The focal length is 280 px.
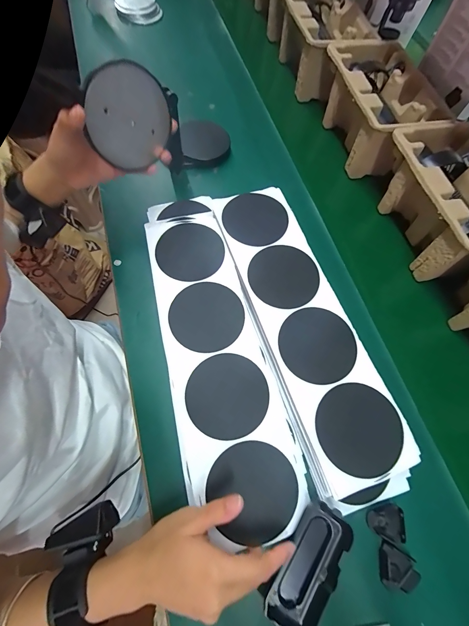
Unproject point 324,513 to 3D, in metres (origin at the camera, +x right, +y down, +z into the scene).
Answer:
(0.098, 0.217, 0.307)

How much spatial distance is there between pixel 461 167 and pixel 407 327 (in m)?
0.26

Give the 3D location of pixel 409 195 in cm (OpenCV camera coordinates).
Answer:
(27.4, -18.3, 44.4)

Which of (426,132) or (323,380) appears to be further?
(426,132)

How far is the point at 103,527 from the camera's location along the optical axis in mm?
282

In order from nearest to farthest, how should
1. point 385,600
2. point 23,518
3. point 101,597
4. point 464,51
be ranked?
point 101,597 < point 385,600 < point 23,518 < point 464,51

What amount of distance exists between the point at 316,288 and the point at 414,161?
0.795 feet

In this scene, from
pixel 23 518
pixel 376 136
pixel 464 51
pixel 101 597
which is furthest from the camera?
pixel 464 51

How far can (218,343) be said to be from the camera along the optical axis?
0.35m

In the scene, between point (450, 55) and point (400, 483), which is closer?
point (400, 483)

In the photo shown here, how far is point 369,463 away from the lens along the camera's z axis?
11.76 inches

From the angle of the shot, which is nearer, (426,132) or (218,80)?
(426,132)

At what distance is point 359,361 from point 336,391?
47 mm

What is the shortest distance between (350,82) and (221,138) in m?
0.23

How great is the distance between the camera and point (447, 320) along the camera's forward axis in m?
0.43

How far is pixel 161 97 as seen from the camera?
316 millimetres

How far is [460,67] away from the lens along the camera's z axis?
0.50 m

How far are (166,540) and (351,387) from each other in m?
0.24

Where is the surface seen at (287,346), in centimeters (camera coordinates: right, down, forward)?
(6.3, 4.0, 34.1)

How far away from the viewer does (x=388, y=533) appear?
0.31m

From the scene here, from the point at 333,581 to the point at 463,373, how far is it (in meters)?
0.33

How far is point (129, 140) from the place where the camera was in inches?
12.49

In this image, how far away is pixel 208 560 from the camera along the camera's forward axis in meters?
0.24
